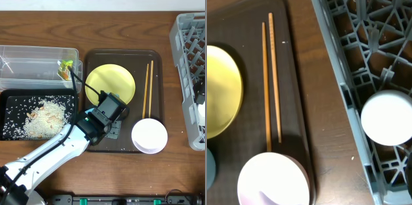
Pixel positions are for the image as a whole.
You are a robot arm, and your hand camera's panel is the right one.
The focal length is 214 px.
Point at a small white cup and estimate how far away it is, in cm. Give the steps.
Position in the image: (390, 117)
Edge pixels: (370, 97), (411, 138)
Size in the image = √((411 - 370)² + (138 - 97)²) = 58 px
Actual size ≈ 5.9 cm
Distance from the camera = focal length × actual size / size in the image = 214 × 5.9 / 58 = 21.8 cm
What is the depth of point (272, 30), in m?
0.394
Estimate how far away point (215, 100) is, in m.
0.423
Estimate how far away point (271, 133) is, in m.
0.376
